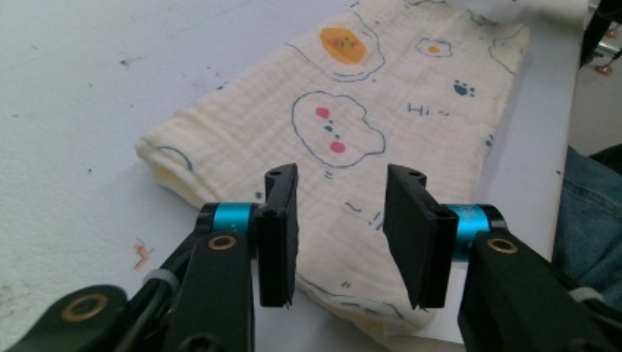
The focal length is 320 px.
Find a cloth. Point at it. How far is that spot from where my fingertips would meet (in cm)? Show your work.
Where the fingertips would meet: pixel (340, 194), depth ≈ 11.2 cm
Cloth: pixel (380, 91), depth ≈ 20.3 cm
Ahead = object depth − fingertip depth = 20.3 − 11.2 = 9.1 cm
Right of the fingertips ≈ 3.5 cm
Down from the fingertips ≈ -6.0 cm
Straight-line distance = √(ahead² + right² + down²) = √(9.1² + 3.5² + (-6.0)²) = 11.4 cm
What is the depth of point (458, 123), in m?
0.198
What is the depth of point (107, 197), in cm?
13.8
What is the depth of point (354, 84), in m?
0.200
